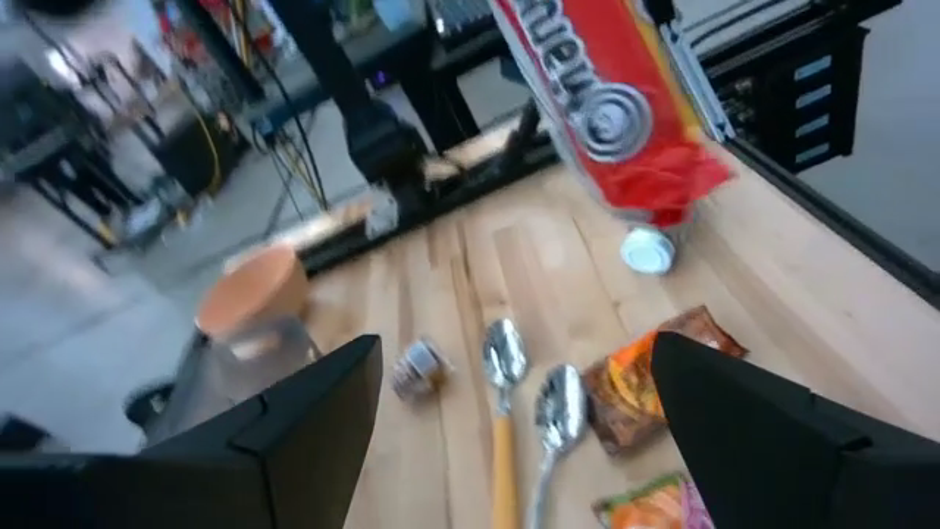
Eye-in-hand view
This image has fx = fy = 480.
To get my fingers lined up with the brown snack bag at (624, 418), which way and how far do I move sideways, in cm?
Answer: Close to 9.9 cm to the right.
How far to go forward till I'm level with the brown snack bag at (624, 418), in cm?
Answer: 19.1 cm or so.
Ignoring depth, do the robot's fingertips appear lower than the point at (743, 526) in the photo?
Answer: No.
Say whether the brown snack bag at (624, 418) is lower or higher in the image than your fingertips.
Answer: In the image, the brown snack bag at (624, 418) appears lower than the fingertips.
